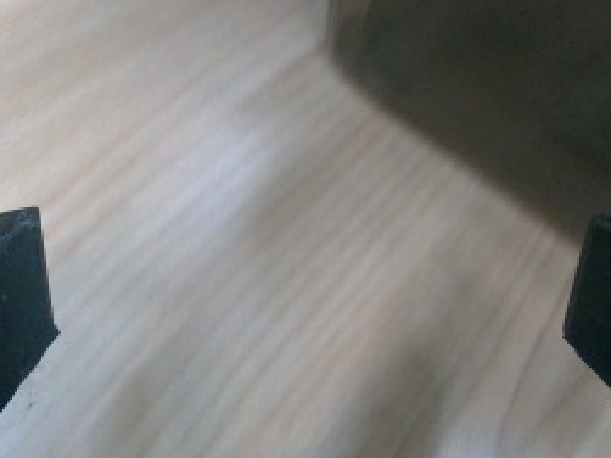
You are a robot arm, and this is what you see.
[request] Compared to the spot at x=451, y=369, how much farther from the lens is the box wall at pixel x=568, y=66?
A) 15.5 cm
B) 6.0 cm
C) 9.7 cm
[reply] B)
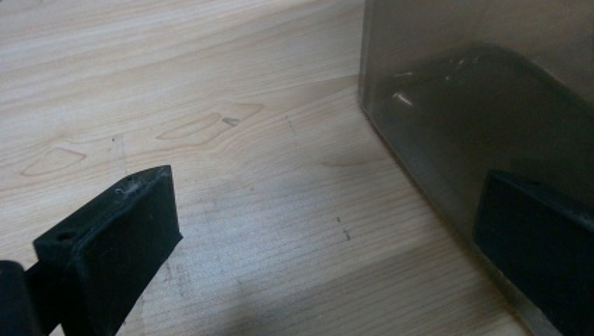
[request] Compared to the spot at x=324, y=242, how much farther from the lens is the spot at x=258, y=28?
A) 4.6 cm
B) 8.4 cm
[reply] B)
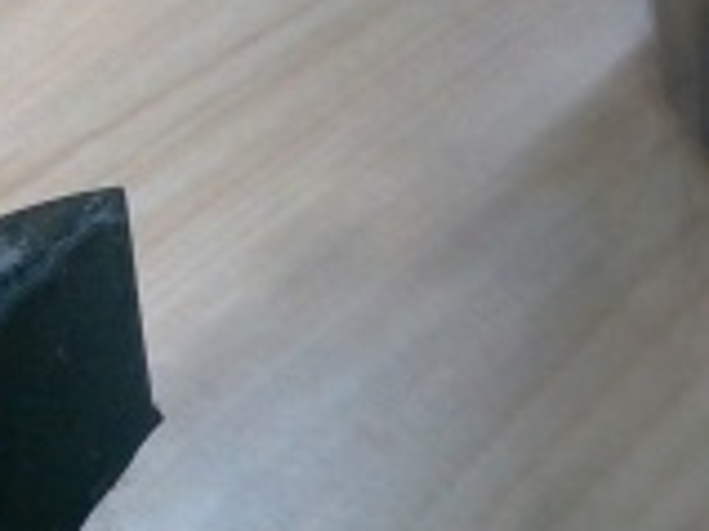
[request] Compared to the spot at x=95, y=225, how much farther from the lens is the spot at x=457, y=435?
A) 1.7 cm
B) 7.1 cm
C) 3.4 cm
[reply] B)
